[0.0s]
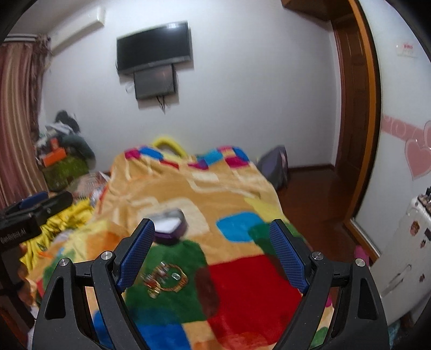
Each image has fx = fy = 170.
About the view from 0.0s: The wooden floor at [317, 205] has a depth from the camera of 4.2 feet.
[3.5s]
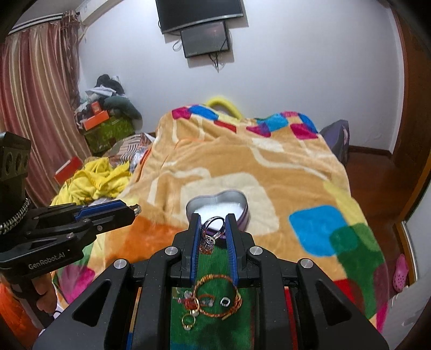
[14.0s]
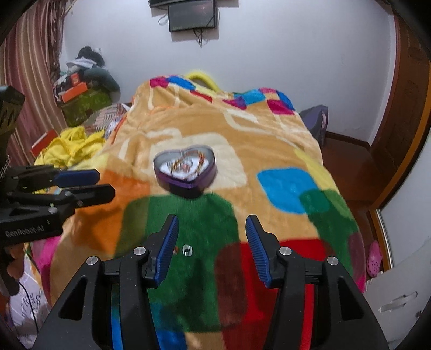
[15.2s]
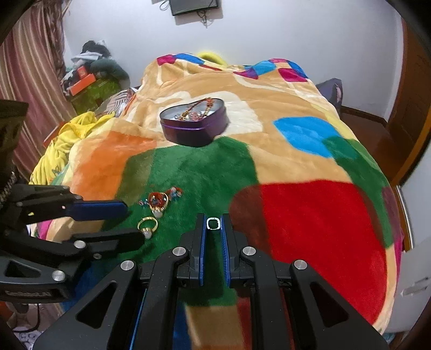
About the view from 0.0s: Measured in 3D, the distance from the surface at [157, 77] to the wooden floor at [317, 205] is 6.1 feet.
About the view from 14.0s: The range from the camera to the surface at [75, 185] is 0.4 feet.
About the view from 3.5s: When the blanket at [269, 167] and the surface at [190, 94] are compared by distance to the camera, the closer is the blanket at [269, 167].
